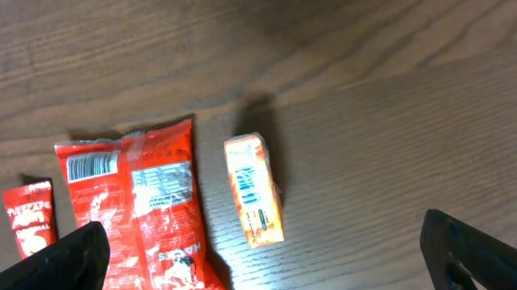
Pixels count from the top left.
Relative to the red pouch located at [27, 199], does the gripper go away from or toward it when sliding slightly left in the camera's view?
Answer: Toward
To shove the red pouch toward the middle of the image, which side of it do you press on, right or left?
Answer: Left
